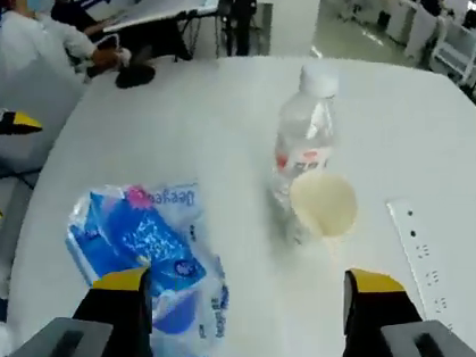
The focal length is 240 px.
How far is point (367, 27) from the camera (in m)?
3.41
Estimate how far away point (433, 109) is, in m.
0.46
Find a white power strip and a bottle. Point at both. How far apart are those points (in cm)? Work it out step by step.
White power strip: at (423, 256), depth ~ 24.0 cm
Bottle: at (303, 146), depth ~ 21.4 cm
Difference across the image ~ 23.5 cm
Depth difference = 24.0 - 21.4 = 2.6 cm
Total distance = sqrt(difference across the image**2 + depth difference**2) = sqrt(23.5**2 + 2.6**2) = 23.6 cm
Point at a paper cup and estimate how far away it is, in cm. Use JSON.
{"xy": [324, 205], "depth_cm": 21.8}
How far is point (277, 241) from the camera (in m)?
0.27
